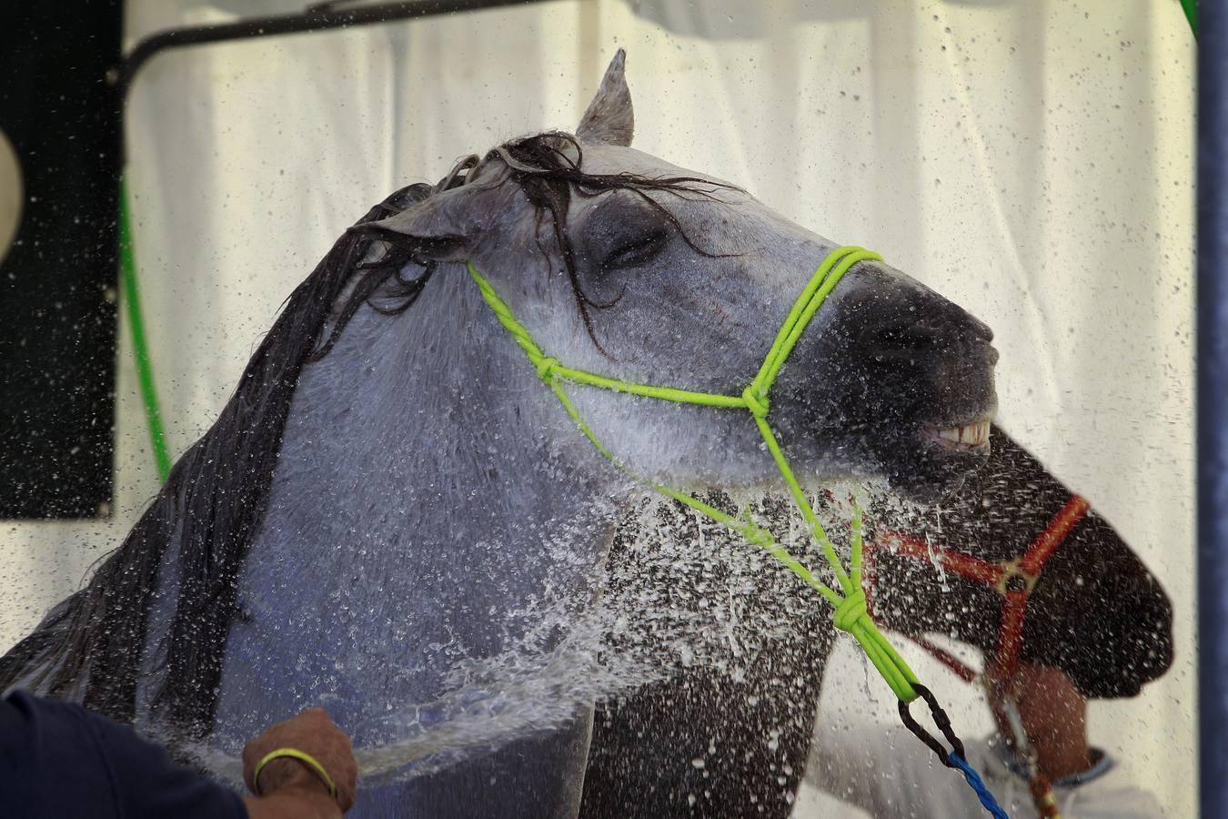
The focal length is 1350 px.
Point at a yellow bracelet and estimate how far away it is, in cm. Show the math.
Position in the image: (301, 759)
Opposite edges: (256, 763), (332, 777)
Size in pixels = sqrt((332 - 256)**2 + (777 - 763)**2) = 77 px
True size ~ 7.0 cm
Distance from the camera = focal length * true size / size in pixels = 1350 * 7.0 / 77 = 122.7 cm
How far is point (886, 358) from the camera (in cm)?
143.9
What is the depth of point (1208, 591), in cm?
92.3
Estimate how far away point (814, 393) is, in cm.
147.6
